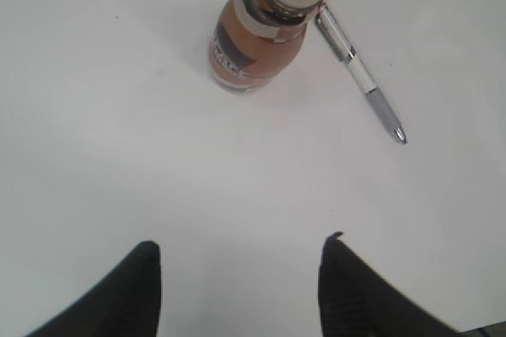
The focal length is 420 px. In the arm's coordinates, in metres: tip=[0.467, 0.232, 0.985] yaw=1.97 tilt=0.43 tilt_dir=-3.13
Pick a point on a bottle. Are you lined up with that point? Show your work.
Bottle: at (258, 38)
Spot straight below the gripper: (190, 207)
Offset right in the picture: about 0.031 m
Offset up in the picture: about 0.106 m
Picture right, in the arm's axes = (cos(yaw), sin(yaw)) = (cos(1.97), sin(1.97)) = (-0.389, 0.921)
Picture up, in the arm's axes = (-sin(yaw), cos(yaw)) = (-0.921, -0.389)
Move = offset right * picture right + offset up * picture up = 0.031 * (-0.389, 0.921) + 0.106 * (-0.921, -0.389) = (-0.110, -0.013) m
Goal = tip + move = (0.467, 0.232) + (-0.110, -0.013) = (0.357, 0.219) m
Length of the move = sqrt((-0.110)^2 + (-0.013)^2) = 0.111 m
Lined up (within 0.02 m)? 0.111 >= 0.02, so no
